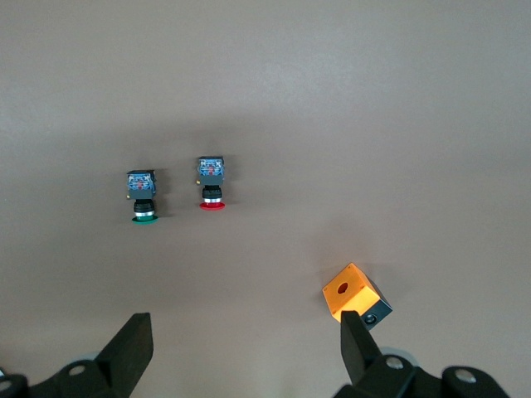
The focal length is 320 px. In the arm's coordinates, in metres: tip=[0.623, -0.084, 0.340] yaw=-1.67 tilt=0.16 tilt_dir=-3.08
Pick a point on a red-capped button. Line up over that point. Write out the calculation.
Red-capped button: at (211, 185)
Spot straight below the gripper: (252, 177)
Gap right in the image ≈ -0.059 m
Gap up in the image ≈ -0.006 m
Image right, in the arm's axes = (cos(yaw), sin(yaw)) = (cos(-1.67), sin(-1.67)) = (-0.099, -0.995)
Image up, in the arm's axes = (-sin(yaw), cos(yaw)) = (0.995, -0.099)
Move = gap right × image right + gap up × image up = -0.059 × (-0.099, -0.995) + (-0.006) × (0.995, -0.099) = (0.000, 0.059) m
Goal = tip + move = (0.623, -0.084) + (0.000, 0.059) = (0.623, -0.025) m
Distance to move = √(0.000² + 0.059²) = 0.059 m
Lined up before moving (within 0.02 m)? 0.059 ≥ 0.02, so no
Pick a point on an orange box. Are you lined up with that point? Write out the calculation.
Orange box: at (355, 298)
Spot straight below the gripper: (252, 177)
Gap right in the image ≈ 0.153 m
Gap up in the image ≈ -0.173 m
Image right, in the arm's axes = (cos(yaw), sin(yaw)) = (cos(-1.67), sin(-1.67)) = (-0.099, -0.995)
Image up, in the arm's axes = (-sin(yaw), cos(yaw)) = (0.995, -0.099)
Move = gap right × image right + gap up × image up = 0.153 × (-0.099, -0.995) + (-0.173) × (0.995, -0.099) = (-0.187, -0.135) m
Goal = tip + move = (0.623, -0.084) + (-0.187, -0.135) = (0.436, -0.219) m
Distance to move = √((-0.187)² + (-0.135)²) = 0.231 m
Lined up (within 0.02 m)? 0.231 ≥ 0.02, so no
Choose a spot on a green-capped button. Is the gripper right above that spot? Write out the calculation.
Green-capped button: at (143, 199)
Spot straight below the gripper: (252, 177)
Gap right in the image ≈ -0.163 m
Gap up in the image ≈ -0.027 m
Image right, in the arm's axes = (cos(yaw), sin(yaw)) = (cos(-1.67), sin(-1.67)) = (-0.099, -0.995)
Image up, in the arm's axes = (-sin(yaw), cos(yaw)) = (0.995, -0.099)
Move = gap right × image right + gap up × image up = -0.163 × (-0.099, -0.995) + (-0.027) × (0.995, -0.099) = (-0.011, 0.165) m
Goal = tip + move = (0.623, -0.084) + (-0.011, 0.165) = (0.612, 0.081) m
Distance to move = √((-0.011)² + 0.165²) = 0.165 m
Lined up (within 0.02 m)? 0.165 ≥ 0.02, so no
